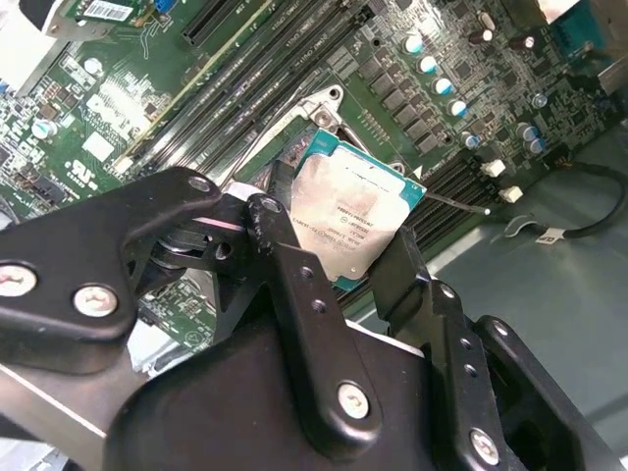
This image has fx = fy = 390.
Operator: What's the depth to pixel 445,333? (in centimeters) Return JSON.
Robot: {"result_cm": 9.8}
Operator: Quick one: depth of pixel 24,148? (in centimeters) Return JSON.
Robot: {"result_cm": 21.5}
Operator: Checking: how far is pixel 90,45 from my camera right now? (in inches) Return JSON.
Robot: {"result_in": 7.7}
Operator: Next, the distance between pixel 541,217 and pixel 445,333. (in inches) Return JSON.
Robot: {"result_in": 6.1}
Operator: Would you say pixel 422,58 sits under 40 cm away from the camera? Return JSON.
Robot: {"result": true}
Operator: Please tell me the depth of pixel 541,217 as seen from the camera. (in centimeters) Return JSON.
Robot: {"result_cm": 21.5}
